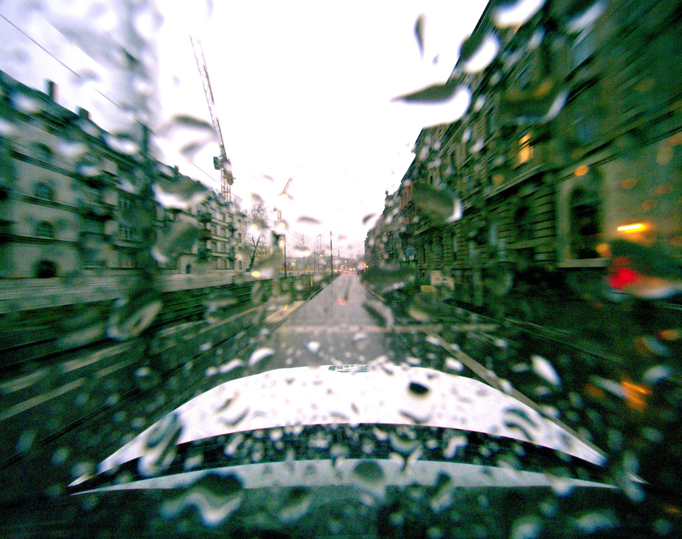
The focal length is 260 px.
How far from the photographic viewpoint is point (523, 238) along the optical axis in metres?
15.7

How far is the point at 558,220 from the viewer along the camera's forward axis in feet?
41.3

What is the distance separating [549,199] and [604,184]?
262 centimetres

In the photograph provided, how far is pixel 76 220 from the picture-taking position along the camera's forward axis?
23.7 meters

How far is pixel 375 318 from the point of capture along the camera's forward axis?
7971 mm

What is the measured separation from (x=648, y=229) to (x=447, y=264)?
1794 cm

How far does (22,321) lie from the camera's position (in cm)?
929

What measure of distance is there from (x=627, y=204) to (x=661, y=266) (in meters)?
2.59

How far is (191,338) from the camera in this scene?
4117 mm

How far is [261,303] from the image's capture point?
24.4 ft

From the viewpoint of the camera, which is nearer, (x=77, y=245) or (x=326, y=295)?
(x=77, y=245)

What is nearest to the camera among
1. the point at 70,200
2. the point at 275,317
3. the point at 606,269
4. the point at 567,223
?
the point at 275,317

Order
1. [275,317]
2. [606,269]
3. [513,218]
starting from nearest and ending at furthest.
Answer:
[275,317] < [606,269] < [513,218]

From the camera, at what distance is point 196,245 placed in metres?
42.3

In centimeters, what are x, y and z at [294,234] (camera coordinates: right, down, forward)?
(-393, -252, 1962)

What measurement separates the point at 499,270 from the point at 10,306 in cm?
2582

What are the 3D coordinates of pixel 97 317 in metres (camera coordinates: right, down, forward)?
(-9.66, 1.89, 9.93)

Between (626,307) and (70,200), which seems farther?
(70,200)

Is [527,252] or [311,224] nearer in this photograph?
[527,252]

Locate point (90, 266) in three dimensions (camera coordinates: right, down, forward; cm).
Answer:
(-2508, -9, 2509)

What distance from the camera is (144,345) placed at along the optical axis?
127 inches

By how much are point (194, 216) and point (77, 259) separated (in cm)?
1950

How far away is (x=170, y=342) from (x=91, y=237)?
31.5 metres
